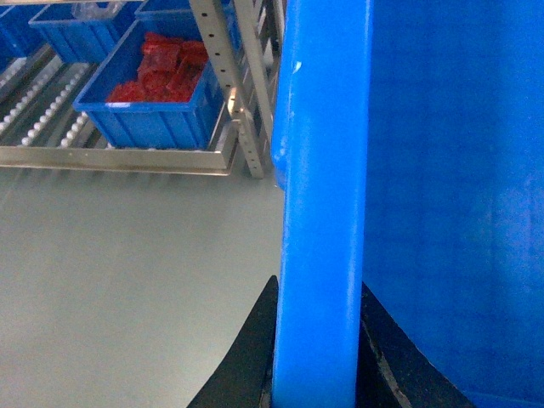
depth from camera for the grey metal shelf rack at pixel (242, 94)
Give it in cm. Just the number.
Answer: 100.0
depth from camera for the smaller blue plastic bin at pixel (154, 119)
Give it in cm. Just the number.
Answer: 95.3
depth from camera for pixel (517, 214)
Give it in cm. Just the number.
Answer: 21.7
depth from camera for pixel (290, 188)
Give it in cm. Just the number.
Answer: 6.9
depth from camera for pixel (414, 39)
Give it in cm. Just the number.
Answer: 23.9
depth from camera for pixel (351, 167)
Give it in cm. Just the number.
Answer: 6.9
